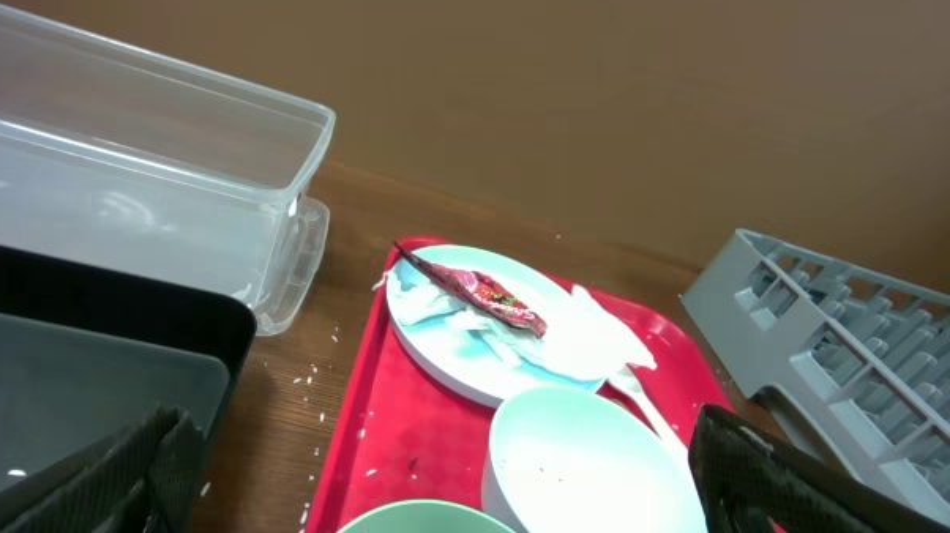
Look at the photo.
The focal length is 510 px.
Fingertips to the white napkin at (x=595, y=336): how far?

34.2 centimeters away.

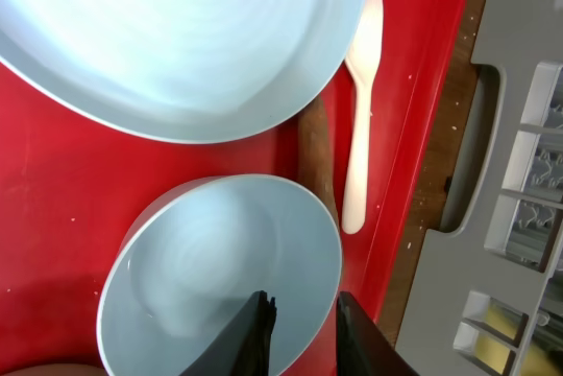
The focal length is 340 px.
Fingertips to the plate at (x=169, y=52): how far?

13.0 centimeters away.

